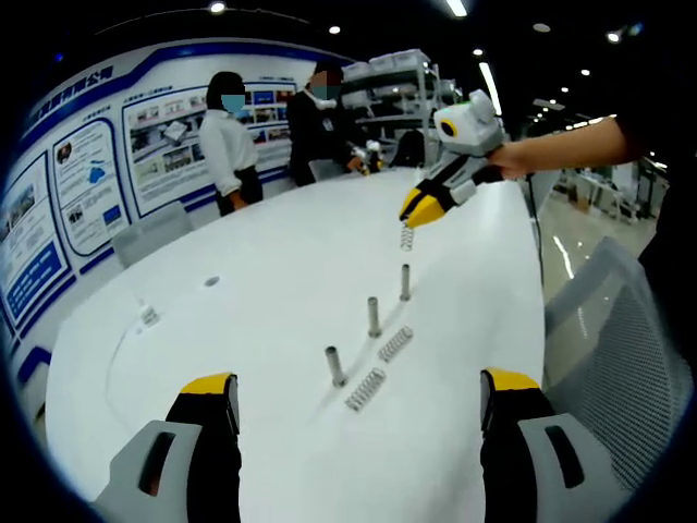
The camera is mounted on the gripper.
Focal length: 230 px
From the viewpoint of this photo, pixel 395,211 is 28 inches away.
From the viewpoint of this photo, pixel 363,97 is 115 inches away.
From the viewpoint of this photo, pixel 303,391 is 9 inches away.
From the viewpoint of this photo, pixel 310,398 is 9 inches away.
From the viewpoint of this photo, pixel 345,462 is 6 inches away.
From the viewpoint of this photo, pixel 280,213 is 33 inches away.
